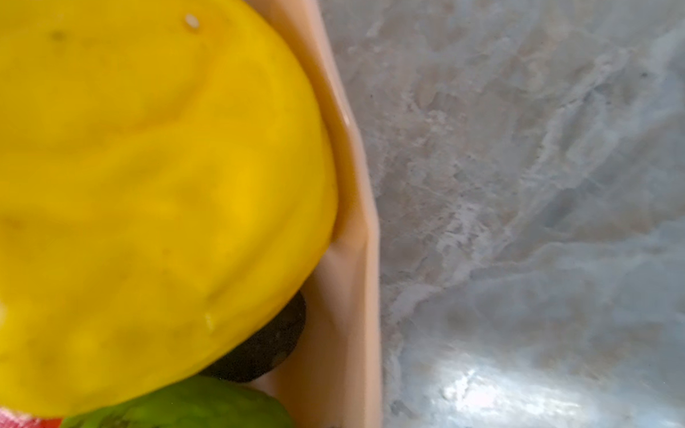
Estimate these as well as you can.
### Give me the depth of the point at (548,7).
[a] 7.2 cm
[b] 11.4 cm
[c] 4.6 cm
b

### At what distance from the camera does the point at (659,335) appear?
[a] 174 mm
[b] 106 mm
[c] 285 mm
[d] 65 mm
b

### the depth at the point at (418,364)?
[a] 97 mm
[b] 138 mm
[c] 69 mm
b

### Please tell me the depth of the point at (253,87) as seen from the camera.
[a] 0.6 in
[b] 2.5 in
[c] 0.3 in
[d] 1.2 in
b

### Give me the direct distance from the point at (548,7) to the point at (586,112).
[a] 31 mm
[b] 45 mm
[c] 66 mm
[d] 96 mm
a

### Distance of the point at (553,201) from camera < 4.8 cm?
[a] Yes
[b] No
b

